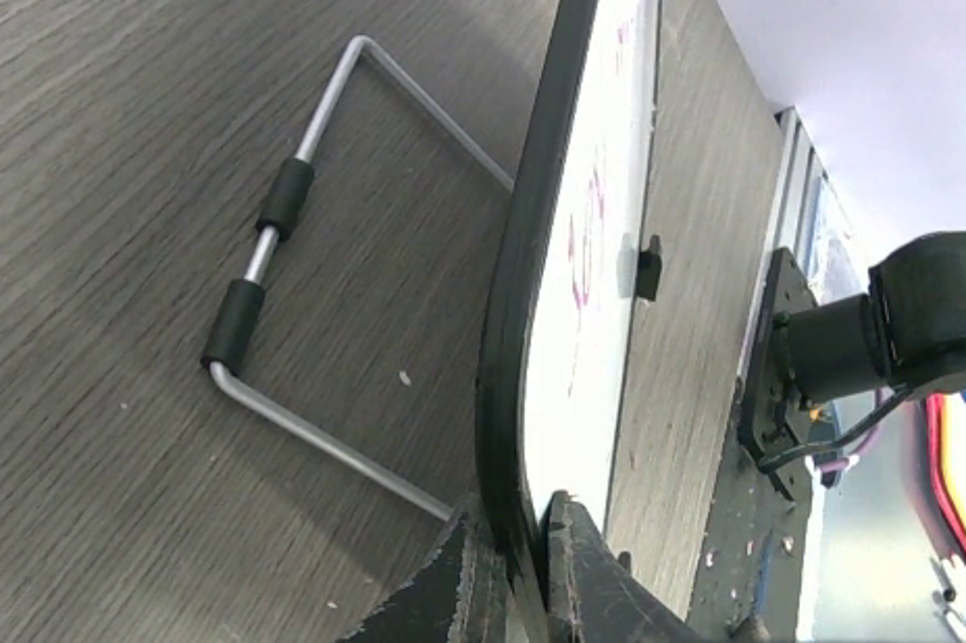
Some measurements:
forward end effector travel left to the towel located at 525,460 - no towel in this image
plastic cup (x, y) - no plastic cup in this image
